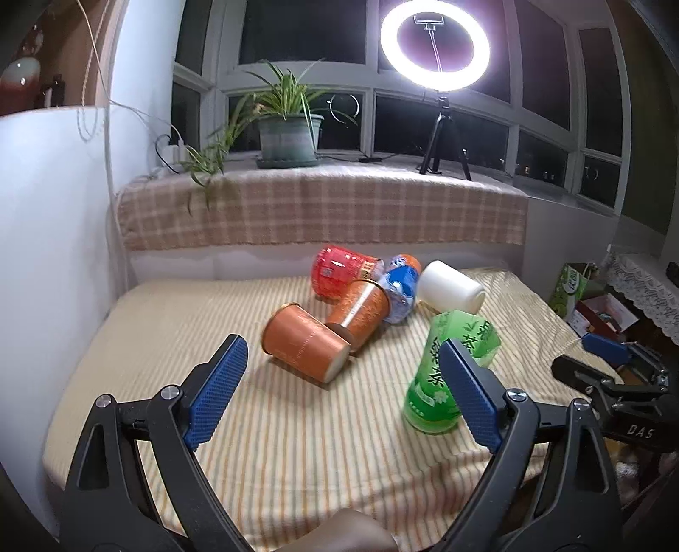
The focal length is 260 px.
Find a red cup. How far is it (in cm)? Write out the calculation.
Pixel: (335, 271)
Edge pixels: (312, 286), (362, 254)
Size in pixels = √((362 - 312)² + (286 - 254)²) = 59 px
Actual size ≈ 9.2 cm
Depth = focal length · actual size / size in pixels = 260 · 9.2 / 59 = 40.5 cm
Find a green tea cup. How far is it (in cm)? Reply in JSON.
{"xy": [424, 390], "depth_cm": 20.3}
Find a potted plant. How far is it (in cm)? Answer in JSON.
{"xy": [289, 136], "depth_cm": 48.0}
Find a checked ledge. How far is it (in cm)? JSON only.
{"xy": [323, 212], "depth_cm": 46.4}
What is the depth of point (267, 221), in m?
0.46
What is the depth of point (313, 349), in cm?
26.0
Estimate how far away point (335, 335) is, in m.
0.28
